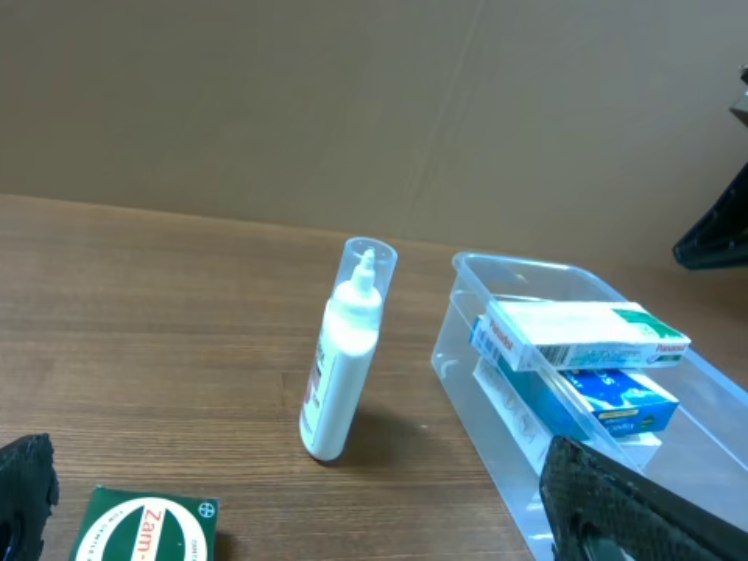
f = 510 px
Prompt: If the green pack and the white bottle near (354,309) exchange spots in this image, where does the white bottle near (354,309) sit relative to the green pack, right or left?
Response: left

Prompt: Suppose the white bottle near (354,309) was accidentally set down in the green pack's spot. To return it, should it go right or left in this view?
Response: right

